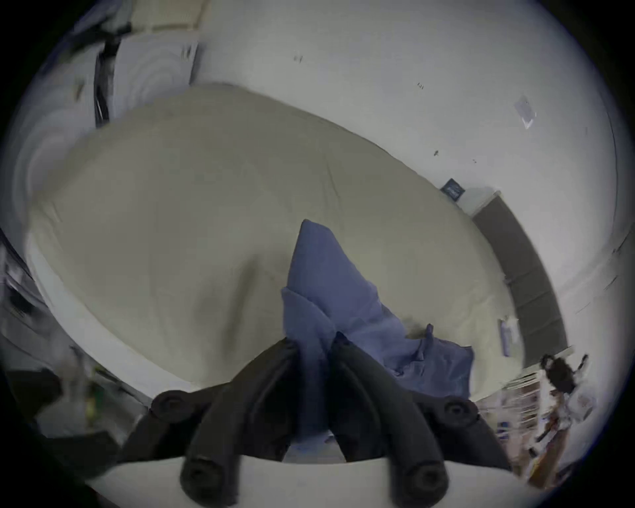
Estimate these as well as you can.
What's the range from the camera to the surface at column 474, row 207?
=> approx. 112 cm
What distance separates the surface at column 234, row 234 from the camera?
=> approx. 28 cm
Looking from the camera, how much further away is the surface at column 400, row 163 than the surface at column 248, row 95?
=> approx. 22 cm
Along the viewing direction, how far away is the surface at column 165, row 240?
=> approx. 22 cm
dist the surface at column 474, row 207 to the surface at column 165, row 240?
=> approx. 175 cm
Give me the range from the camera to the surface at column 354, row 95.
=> approx. 77 cm
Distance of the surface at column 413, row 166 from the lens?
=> approx. 103 cm
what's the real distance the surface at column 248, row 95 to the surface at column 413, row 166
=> approx. 107 cm
